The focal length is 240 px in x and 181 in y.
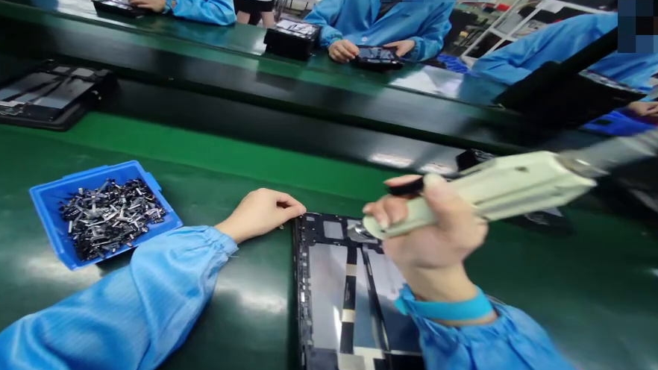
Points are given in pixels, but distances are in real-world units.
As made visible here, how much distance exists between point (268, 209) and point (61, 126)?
411 millimetres

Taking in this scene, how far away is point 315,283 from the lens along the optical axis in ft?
0.966

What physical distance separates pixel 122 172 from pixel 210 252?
0.666 ft

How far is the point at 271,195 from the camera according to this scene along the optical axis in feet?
1.001

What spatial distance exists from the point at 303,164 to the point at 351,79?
0.643m

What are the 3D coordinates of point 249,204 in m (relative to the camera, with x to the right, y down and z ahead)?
(-0.099, 0.034, 0.287)

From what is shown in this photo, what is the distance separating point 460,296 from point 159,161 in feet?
1.392

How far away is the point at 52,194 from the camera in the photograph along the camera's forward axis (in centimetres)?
19.1

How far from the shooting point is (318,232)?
34.5 cm

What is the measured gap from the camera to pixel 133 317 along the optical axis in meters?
0.161

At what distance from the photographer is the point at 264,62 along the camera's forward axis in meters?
0.760

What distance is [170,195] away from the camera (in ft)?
1.007

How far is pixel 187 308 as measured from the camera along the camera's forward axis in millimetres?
191

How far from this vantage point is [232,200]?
0.350 m

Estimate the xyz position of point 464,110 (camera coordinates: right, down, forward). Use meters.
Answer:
(0.467, -0.368, 1.046)

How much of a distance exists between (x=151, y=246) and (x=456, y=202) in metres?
0.265

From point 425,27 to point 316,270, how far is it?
136.5 centimetres

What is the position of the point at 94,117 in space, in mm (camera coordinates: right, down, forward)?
(-431, -169, 328)
